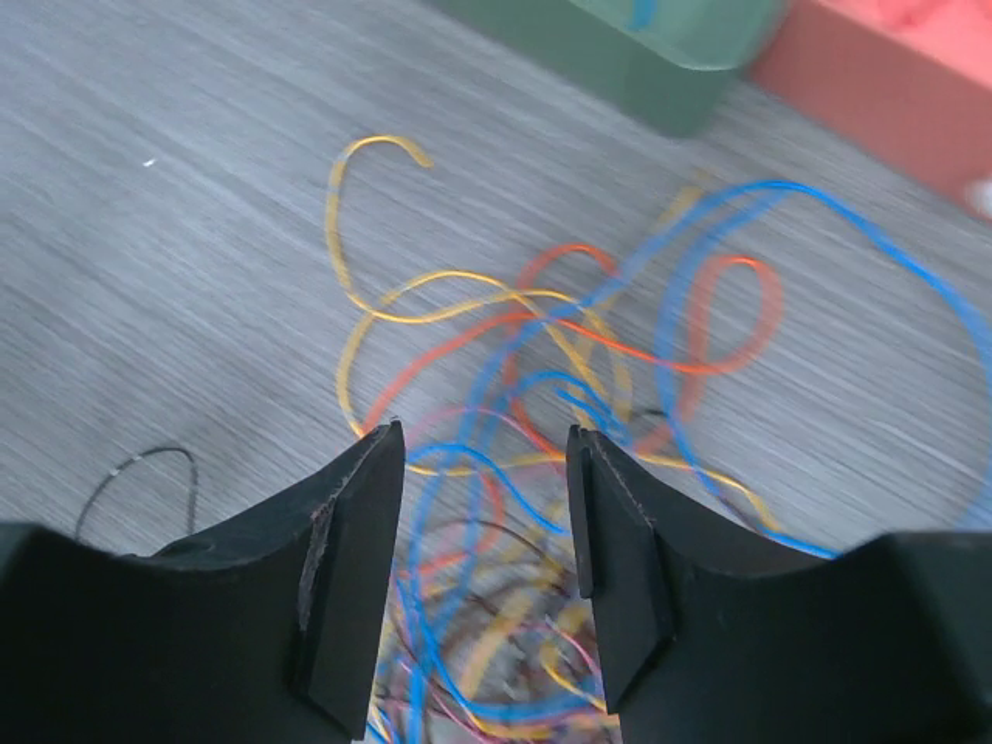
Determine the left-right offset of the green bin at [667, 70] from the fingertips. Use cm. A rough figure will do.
right: 5
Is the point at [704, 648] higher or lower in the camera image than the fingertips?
lower
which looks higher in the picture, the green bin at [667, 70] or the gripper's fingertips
the green bin at [667, 70]
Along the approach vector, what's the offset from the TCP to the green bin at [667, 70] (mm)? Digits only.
105
